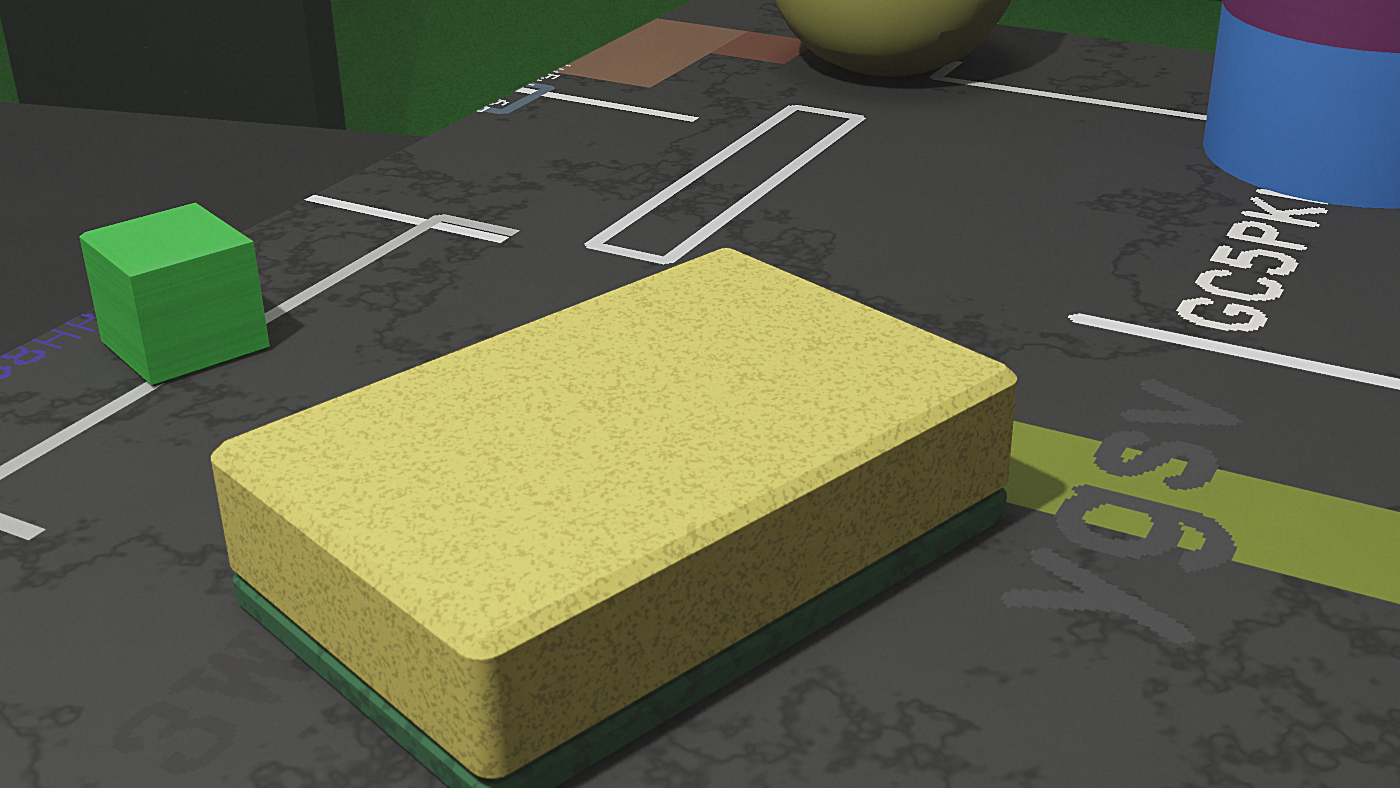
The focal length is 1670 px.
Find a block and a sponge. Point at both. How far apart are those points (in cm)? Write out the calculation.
Block: at (175, 292), depth: about 34.0 cm
Sponge: at (609, 510), depth: about 24.6 cm
Difference in the image plane: about 10.1 cm
Depth difference = 34.0 - 24.6 = 9.4 cm
Distance = sqrt(difference in the image plane^2 + depth difference^2) = sqrt(10.1^2 + 9.4^2) = 13.8 cm
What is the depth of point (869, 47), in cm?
49.0
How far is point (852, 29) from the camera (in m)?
0.486
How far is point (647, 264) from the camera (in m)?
0.396
